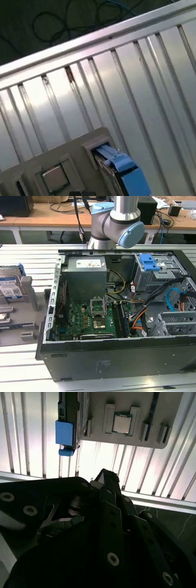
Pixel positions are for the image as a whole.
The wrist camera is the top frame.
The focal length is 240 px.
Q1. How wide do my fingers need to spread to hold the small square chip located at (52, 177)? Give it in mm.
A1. 32

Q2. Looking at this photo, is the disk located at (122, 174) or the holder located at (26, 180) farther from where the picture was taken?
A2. holder

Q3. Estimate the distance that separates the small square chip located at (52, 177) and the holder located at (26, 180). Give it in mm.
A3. 41

